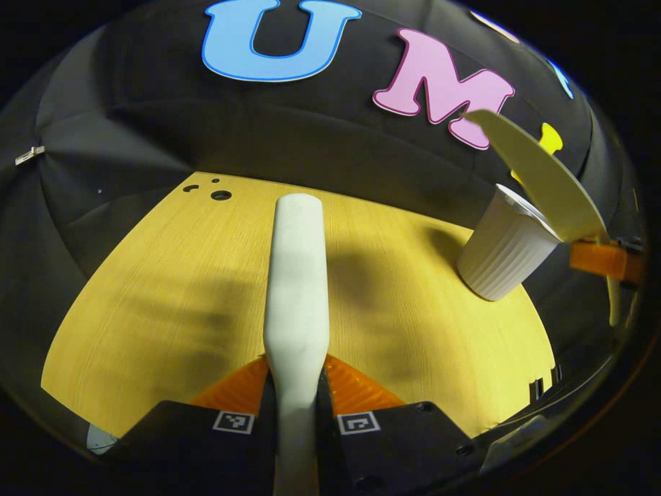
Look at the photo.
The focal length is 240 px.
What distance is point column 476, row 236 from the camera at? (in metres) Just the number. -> 0.457
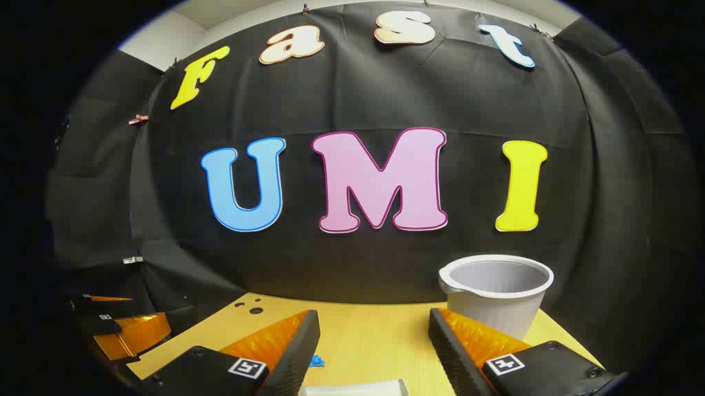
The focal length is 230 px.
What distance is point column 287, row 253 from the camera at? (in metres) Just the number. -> 0.620
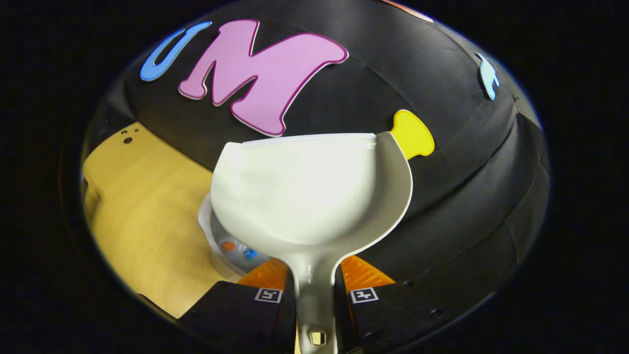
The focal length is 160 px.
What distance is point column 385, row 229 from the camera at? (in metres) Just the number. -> 0.118
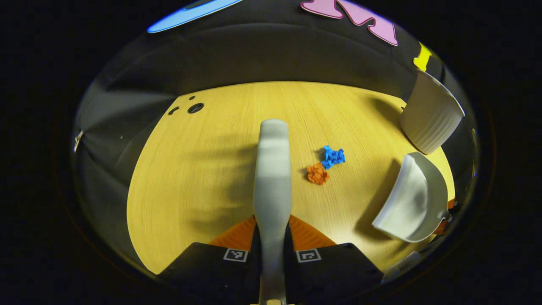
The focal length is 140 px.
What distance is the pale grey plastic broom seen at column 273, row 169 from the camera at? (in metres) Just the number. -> 0.124
